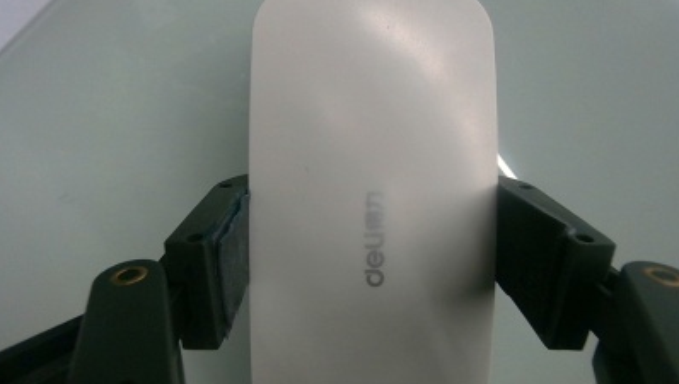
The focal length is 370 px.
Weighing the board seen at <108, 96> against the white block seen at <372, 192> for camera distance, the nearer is the white block.
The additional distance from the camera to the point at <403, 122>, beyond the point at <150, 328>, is 38 millimeters.
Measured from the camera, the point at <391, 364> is 90 millimeters away.
